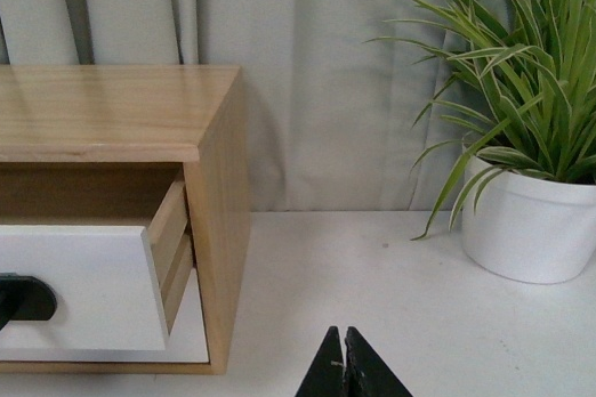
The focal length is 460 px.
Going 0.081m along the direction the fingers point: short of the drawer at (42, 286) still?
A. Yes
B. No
A
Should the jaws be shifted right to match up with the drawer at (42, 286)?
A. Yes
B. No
B
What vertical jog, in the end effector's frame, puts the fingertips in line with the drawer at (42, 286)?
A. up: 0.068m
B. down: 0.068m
B
